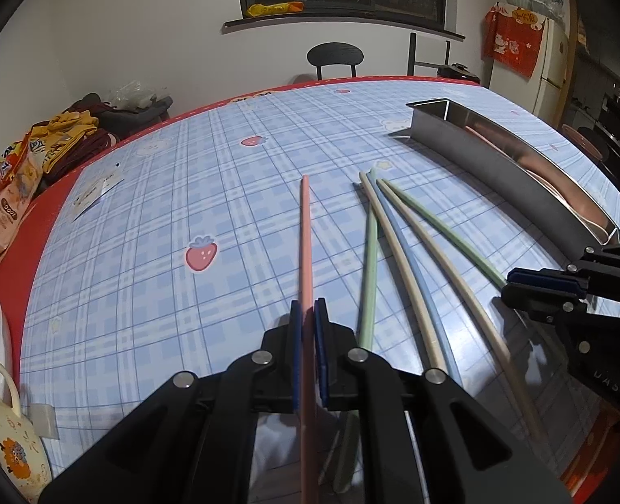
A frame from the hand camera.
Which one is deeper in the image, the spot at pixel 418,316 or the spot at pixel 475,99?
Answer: The spot at pixel 475,99.
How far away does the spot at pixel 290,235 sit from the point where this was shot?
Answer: 16.7 cm.
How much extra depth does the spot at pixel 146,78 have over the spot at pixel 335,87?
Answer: 31.1 cm.
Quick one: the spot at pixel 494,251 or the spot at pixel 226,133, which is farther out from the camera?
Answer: The spot at pixel 226,133.
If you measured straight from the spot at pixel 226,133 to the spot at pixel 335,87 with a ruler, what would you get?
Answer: 24.0 cm.
